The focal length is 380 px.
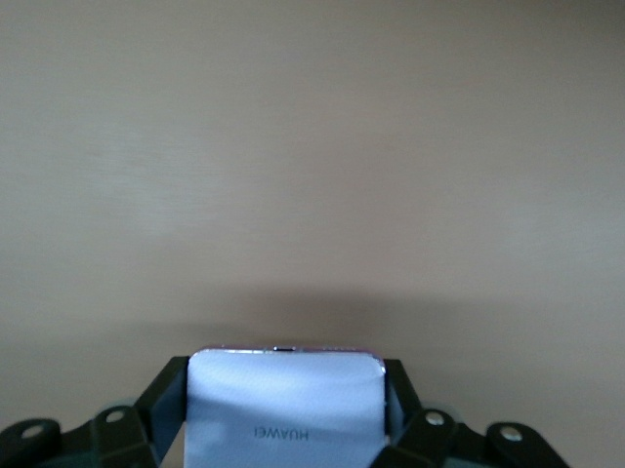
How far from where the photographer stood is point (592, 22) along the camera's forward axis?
0.803ft

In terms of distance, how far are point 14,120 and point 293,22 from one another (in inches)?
6.55

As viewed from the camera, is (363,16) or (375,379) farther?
(363,16)

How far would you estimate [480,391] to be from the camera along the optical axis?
229mm

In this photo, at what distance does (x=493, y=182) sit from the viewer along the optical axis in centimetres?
23.4

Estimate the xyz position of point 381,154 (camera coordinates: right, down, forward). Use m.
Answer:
(0.040, -0.049, 0.227)

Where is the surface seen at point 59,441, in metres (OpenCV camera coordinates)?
(-0.071, 0.058, 0.105)

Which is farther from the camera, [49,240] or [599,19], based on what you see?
[599,19]

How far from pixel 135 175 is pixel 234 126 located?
0.063m

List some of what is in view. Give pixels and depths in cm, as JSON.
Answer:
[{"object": "pale lavender phone", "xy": [283, 409], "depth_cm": 13.3}]

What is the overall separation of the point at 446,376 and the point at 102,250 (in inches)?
8.39

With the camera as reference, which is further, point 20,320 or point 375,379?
point 20,320

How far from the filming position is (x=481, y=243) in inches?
9.12

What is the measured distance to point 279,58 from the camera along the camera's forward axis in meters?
0.223

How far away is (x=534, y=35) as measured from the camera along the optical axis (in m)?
0.240

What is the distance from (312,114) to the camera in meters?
0.223

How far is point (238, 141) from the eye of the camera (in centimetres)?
21.8

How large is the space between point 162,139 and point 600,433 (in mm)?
321
